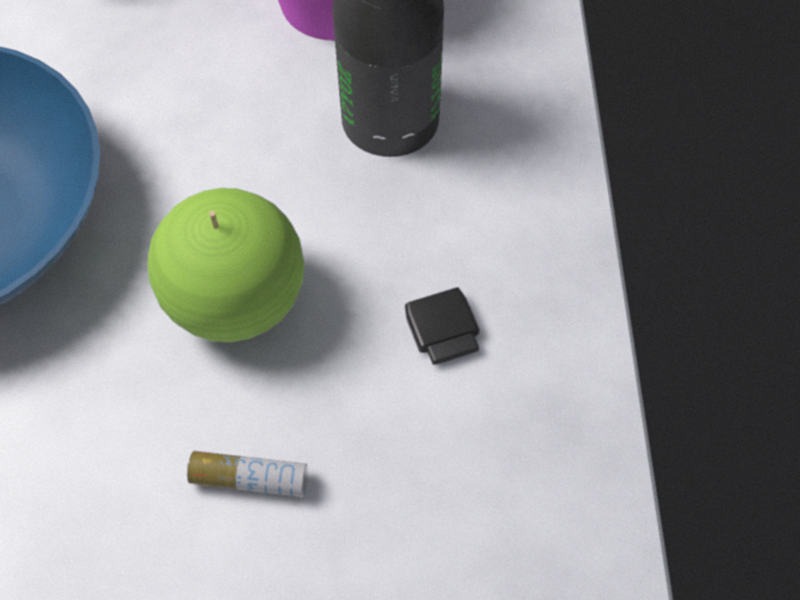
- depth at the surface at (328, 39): 59 cm
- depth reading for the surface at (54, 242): 51 cm
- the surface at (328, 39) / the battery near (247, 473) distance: 25 cm
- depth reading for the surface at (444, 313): 50 cm
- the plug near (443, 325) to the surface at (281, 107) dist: 16 cm
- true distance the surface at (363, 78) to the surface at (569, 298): 14 cm
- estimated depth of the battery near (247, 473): 46 cm
